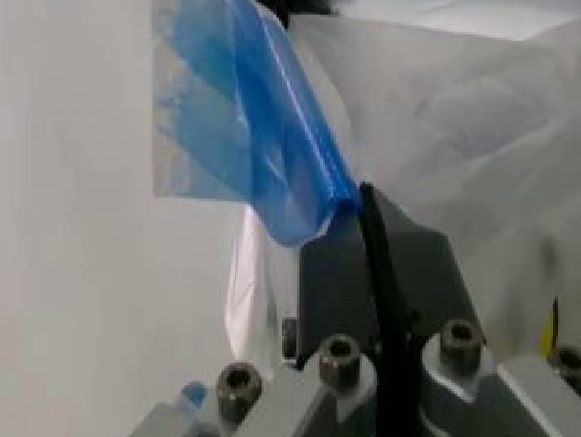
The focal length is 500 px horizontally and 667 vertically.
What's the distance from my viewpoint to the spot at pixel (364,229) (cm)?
around 12.4 centimetres
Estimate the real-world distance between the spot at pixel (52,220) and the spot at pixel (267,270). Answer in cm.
around 30.3 centimetres
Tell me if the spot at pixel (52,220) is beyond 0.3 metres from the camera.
yes
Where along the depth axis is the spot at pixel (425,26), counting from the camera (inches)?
around 12.2 inches
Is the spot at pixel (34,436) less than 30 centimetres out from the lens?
no
